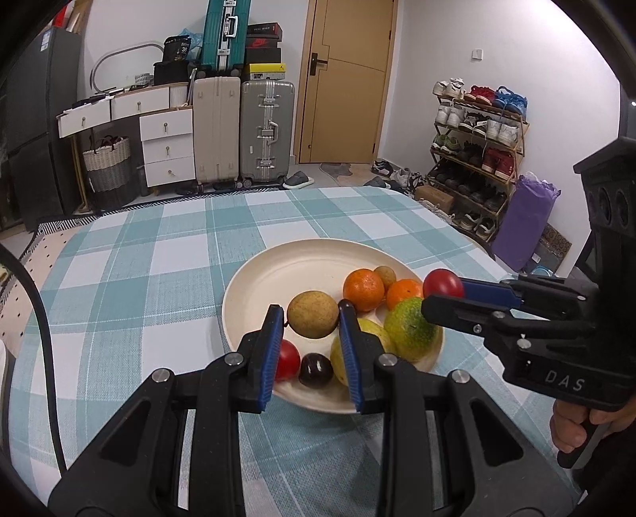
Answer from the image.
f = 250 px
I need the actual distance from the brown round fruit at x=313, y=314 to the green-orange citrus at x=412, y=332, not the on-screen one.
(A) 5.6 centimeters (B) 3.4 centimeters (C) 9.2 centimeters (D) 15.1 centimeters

(C)

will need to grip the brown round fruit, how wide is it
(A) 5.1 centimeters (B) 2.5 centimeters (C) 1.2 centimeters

(B)

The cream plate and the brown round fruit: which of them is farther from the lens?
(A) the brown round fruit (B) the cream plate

(B)

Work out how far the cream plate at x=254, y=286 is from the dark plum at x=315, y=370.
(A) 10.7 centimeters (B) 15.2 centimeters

(A)

